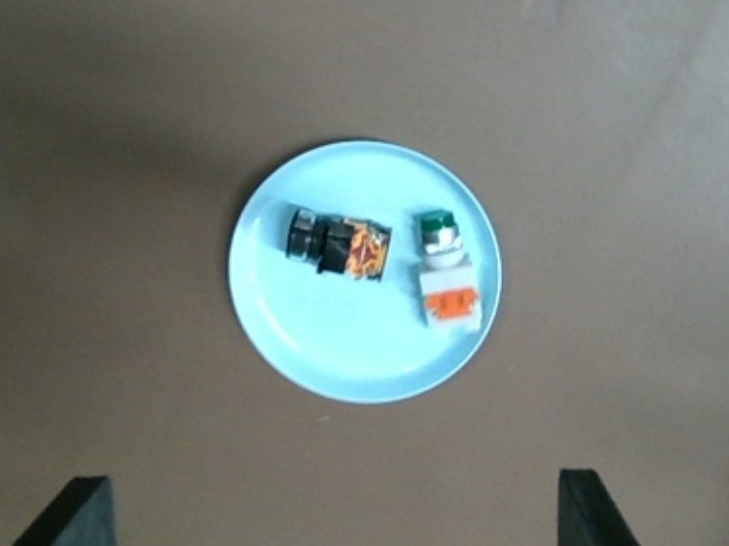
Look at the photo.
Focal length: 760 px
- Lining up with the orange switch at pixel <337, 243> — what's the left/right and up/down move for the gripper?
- Left 2.3 centimeters, up 0.8 centimeters.
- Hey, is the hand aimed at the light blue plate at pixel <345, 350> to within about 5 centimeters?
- No.
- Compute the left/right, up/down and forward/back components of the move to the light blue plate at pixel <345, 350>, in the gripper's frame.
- Left 2.1 centimeters, down 7.4 centimeters, forward 36.6 centimeters.
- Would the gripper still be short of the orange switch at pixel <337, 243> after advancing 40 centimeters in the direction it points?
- No.
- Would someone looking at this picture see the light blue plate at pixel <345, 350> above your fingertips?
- Yes.
